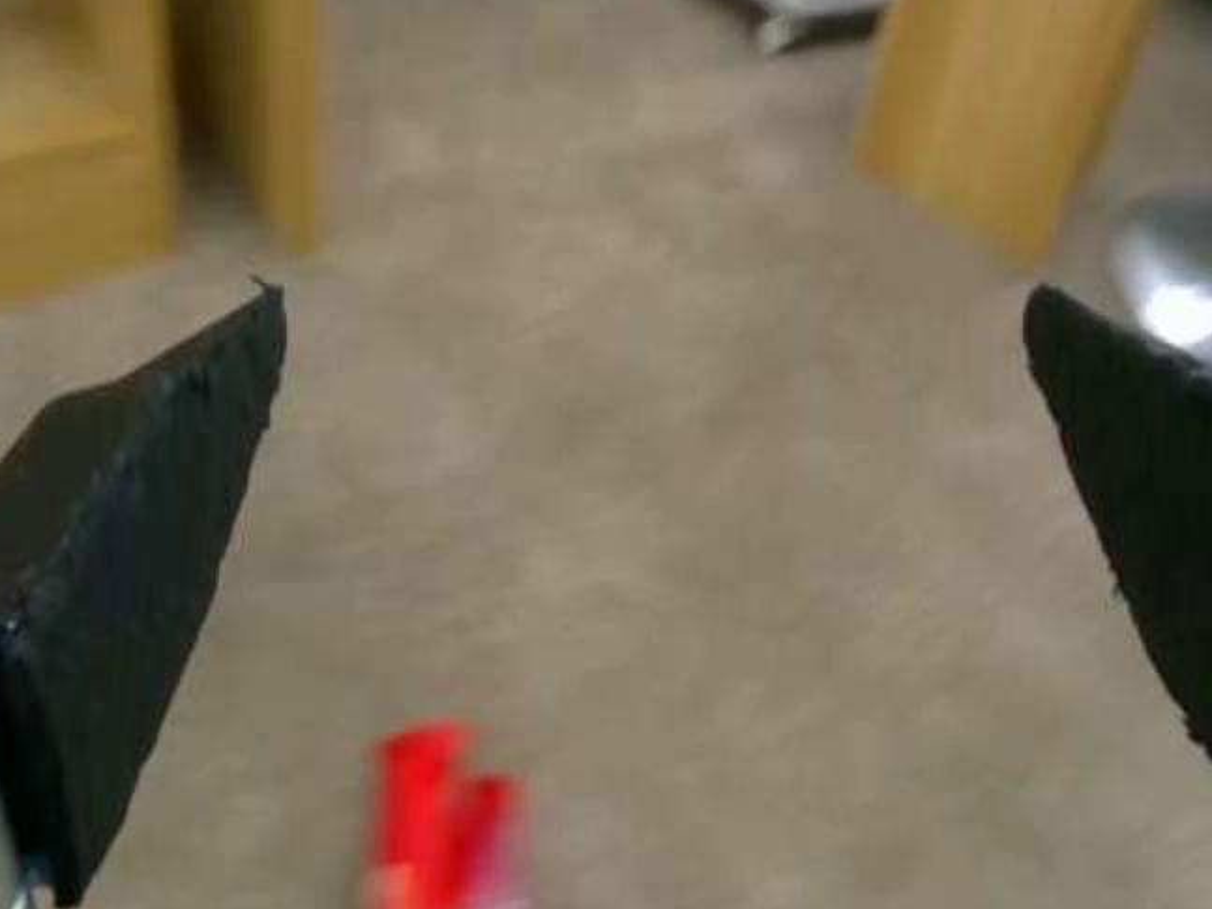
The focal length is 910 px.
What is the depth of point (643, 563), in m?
0.610
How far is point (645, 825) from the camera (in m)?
0.490
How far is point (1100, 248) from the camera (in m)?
1.028
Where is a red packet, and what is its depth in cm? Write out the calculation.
Pixel: (444, 842)
Edges: (375, 818), (516, 824)
Apparent size = sqrt((516 - 375)^2 + (824 - 818)^2) = 141 px
Real size: about 6.9 cm
Depth = focal length * real size / apparent size = 910 * 6.9 / 141 = 44.5 cm
